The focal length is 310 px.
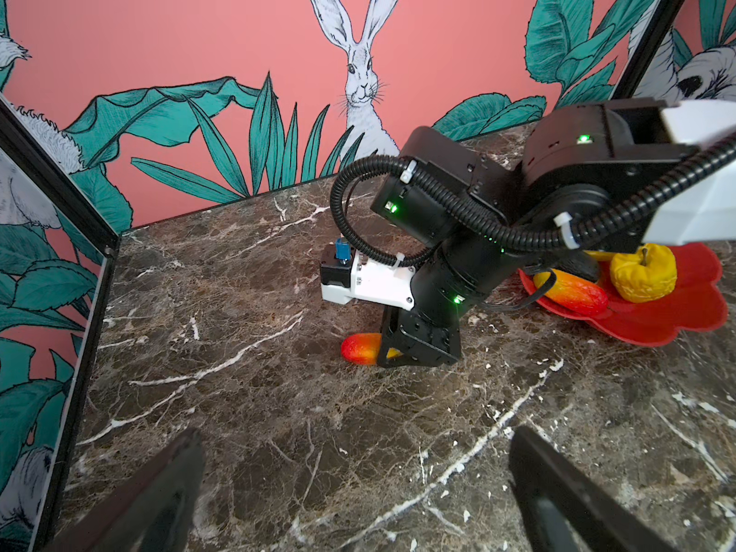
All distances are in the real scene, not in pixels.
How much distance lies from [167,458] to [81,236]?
0.65 metres

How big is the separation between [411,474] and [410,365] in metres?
0.10

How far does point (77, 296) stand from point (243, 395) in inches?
14.02

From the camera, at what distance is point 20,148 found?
1.380 ft

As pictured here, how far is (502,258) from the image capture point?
210mm

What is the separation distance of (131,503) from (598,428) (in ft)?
1.33

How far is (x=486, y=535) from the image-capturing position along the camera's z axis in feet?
0.94

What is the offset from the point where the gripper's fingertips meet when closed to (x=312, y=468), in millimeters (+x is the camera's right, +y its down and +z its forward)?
(-53, 135, 226)

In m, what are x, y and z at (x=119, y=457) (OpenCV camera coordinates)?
(-0.270, 0.184, 0.333)

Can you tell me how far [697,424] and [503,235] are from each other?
336 millimetres

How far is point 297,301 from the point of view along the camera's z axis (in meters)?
0.44

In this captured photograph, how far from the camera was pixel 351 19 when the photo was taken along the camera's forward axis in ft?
1.60

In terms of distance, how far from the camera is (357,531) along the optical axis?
0.29 m

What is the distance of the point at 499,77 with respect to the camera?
64.5 cm

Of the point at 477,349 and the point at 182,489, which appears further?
the point at 477,349

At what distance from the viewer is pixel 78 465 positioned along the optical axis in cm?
32.8

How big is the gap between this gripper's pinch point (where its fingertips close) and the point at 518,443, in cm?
5.0

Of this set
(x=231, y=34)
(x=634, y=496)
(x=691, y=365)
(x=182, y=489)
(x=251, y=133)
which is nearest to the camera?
(x=182, y=489)

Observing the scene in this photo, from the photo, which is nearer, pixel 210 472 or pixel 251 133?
pixel 210 472

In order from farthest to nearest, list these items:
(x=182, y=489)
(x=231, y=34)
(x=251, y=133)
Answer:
(x=251, y=133), (x=231, y=34), (x=182, y=489)

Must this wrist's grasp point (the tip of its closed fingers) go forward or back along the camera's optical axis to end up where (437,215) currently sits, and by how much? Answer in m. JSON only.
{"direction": "forward", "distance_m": 0.124}

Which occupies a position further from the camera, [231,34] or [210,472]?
[231,34]

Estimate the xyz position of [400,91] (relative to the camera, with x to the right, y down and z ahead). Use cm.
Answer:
(6.2, -33.4, 59.1)

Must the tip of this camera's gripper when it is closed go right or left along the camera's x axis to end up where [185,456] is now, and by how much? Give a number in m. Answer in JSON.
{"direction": "left", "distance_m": 0.044}

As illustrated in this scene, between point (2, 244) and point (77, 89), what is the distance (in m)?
0.22

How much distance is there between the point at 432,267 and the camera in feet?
0.83

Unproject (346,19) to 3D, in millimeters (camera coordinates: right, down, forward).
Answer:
(-35, -384, 484)
